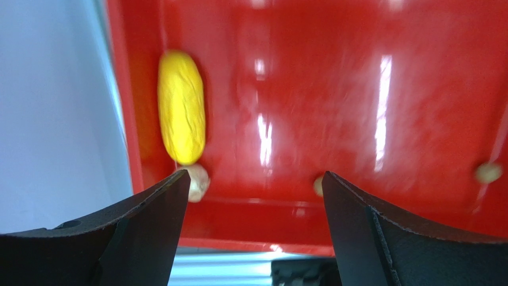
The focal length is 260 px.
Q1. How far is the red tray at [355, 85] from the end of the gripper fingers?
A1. About 21 centimeters.

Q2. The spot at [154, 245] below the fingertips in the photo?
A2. Yes.

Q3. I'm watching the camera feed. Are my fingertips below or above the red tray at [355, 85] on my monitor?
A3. Below.

